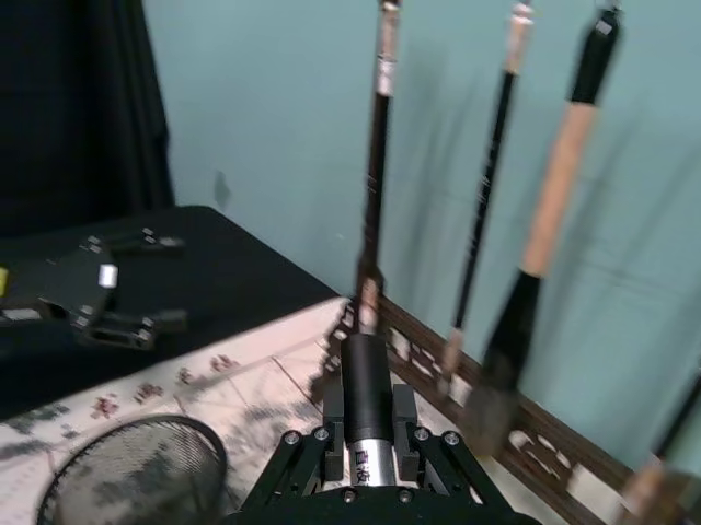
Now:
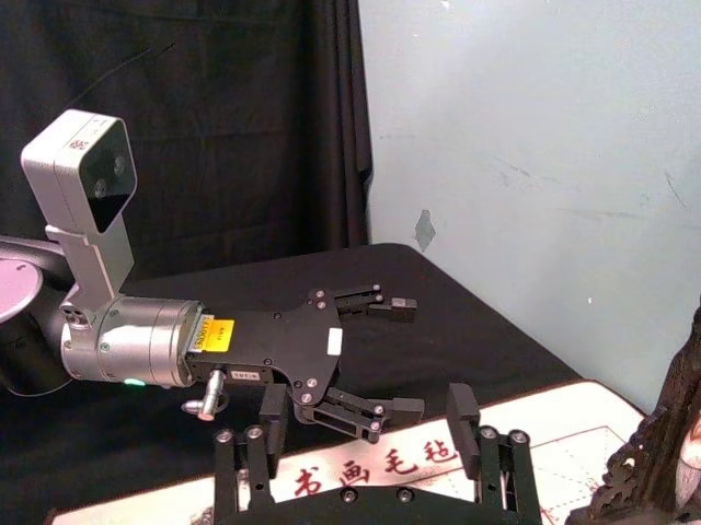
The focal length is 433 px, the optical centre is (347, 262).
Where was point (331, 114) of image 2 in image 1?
[116, 76]
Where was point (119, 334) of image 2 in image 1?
out of view
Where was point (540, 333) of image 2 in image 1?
[313, 267]
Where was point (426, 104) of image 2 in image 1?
[208, 72]
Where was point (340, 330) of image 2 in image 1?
[112, 267]
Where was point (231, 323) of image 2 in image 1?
[5, 271]
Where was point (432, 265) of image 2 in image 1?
[229, 221]
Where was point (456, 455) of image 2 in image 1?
[236, 363]
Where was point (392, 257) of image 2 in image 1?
[192, 217]
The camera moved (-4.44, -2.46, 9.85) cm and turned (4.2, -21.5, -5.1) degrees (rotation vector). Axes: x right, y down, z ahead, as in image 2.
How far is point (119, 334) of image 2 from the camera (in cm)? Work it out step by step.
Match in image 1: out of view, so can't triangulate
Estimated depth ≈ 25.4 cm
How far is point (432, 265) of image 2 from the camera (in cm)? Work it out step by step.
Match in image 1: (229, 221)
Lens distortion: small
Without the rotation = (229, 221) rotated by (-4.2, 21.5, 5.1) degrees = (397, 251)
Disparity in x = 397 − 432 = -35 px
Pixels from centre = 397 − 347 = 50 px
Depth = (focal length × move right − pixels from centre × move ahead) / disparity = (433 × (-4.44) − 50 × 9.85) / (-35) = (-1922.52 − 492.5) / (-35) = -2415.02 / (-35) = 69.0 cm
